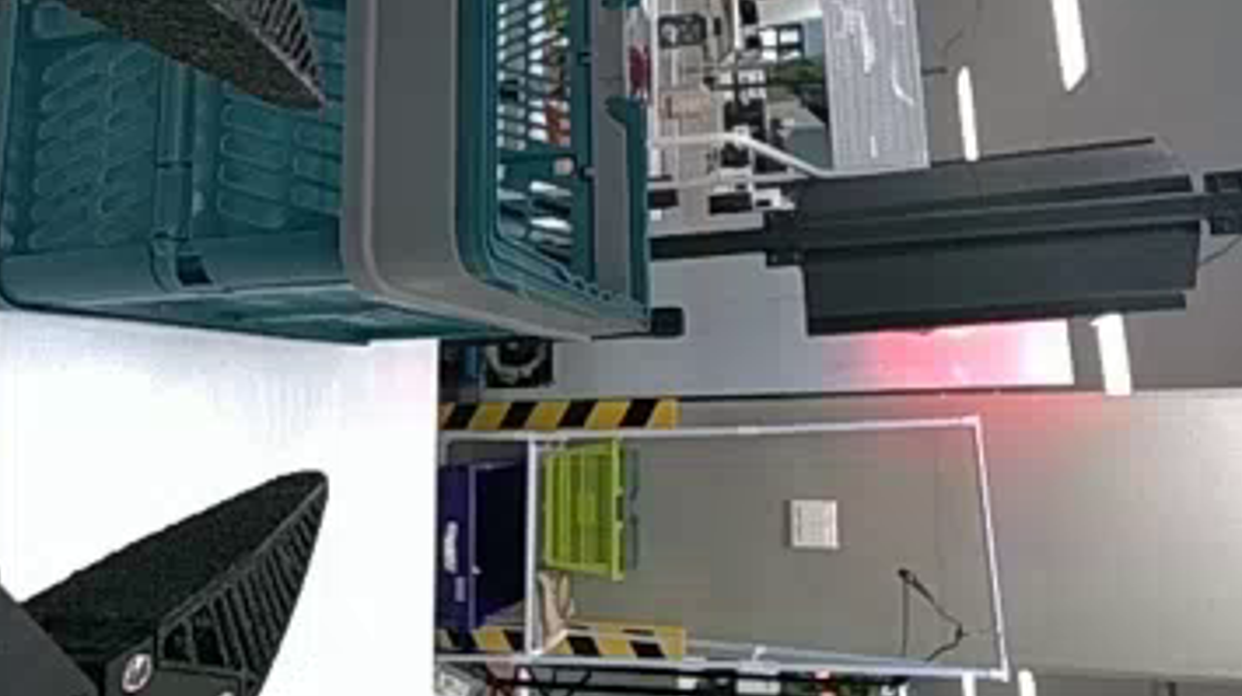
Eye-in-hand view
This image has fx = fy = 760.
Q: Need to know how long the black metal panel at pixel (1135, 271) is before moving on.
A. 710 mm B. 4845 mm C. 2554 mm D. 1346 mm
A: A
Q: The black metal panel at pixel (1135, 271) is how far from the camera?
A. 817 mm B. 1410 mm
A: B
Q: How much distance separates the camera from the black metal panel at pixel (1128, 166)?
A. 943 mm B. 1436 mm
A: B
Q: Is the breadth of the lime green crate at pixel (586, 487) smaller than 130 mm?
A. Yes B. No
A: B
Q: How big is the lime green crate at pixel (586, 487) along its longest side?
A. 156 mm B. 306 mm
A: B
